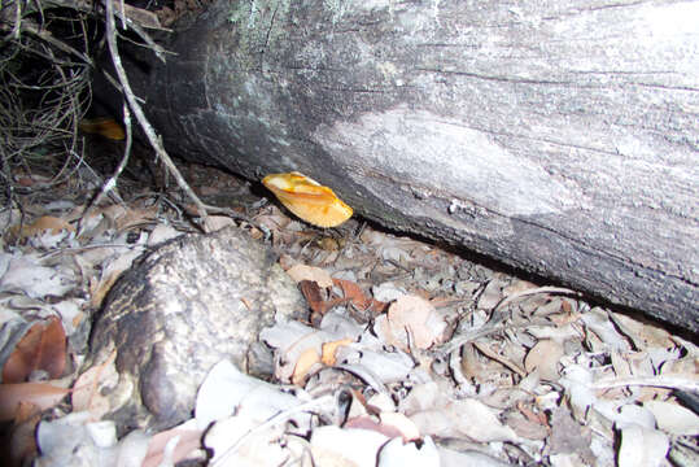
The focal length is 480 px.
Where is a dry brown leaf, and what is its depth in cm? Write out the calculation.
Pixel: (359, 297)
Endpoints: (332, 279), (383, 311)
Span in pixels = sqrt((383 - 332)^2 + (311 - 279)^2) = 60 px
Physical span ≈ 5.8 cm
Depth = focal length * physical span / span in pixels = 480 * 5.8 / 60 = 46.4 cm
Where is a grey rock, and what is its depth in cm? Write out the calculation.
Pixel: (188, 322)
Endpoints: (108, 395), (269, 249)
Span in pixels = sqrt((269 - 108)^2 + (395 - 249)^2) = 217 px
Physical span ≈ 15.8 cm
Depth = focal length * physical span / span in pixels = 480 * 15.8 / 217 = 34.9 cm
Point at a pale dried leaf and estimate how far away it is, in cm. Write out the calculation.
Pixel: (239, 396)
Endpoints: (197, 393), (300, 402)
Span in pixels = sqrt((300 - 197)^2 + (402 - 393)^2) = 103 px
Physical span ≈ 6.9 cm
Depth = focal length * physical span / span in pixels = 480 * 6.9 / 103 = 32.2 cm
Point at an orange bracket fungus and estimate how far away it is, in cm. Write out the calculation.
Pixel: (308, 199)
Endpoints: (265, 177), (346, 219)
Span in pixels = sqrt((346 - 265)^2 + (219 - 177)^2) = 91 px
Physical span ≈ 9.2 cm
Depth = focal length * physical span / span in pixels = 480 * 9.2 / 91 = 48.5 cm
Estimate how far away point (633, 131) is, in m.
0.279
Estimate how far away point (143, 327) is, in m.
0.333
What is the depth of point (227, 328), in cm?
35.4
